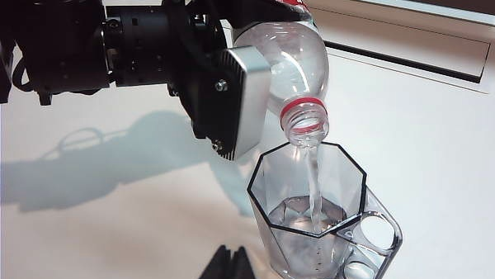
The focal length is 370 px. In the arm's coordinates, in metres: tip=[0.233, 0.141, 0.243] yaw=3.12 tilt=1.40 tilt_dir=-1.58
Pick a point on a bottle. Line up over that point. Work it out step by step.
Bottle: at (292, 45)
Where the gripper would land: below the picture
Offset right in the picture ~ 0.020 m
Offset up in the picture ~ 0.159 m
Picture right, in the arm's axes = (cos(yaw), sin(yaw)) = (cos(3.12), sin(3.12)) = (-1.000, 0.022)
Picture up, in the arm's axes = (-sin(yaw), cos(yaw)) = (-0.022, -1.000)
Move = offset right * picture right + offset up * picture up = 0.020 * (-1.000, 0.022) + 0.159 * (-0.022, -1.000) = (-0.023, -0.159) m
New position = tip + move = (0.233, 0.141) + (-0.023, -0.159) = (0.210, -0.018) m
Length of the move = sqrt((-0.023)**2 + (-0.159)**2) = 0.161 m
Lined up before the move (within 0.02 m)? 0.161 >= 0.02, so no
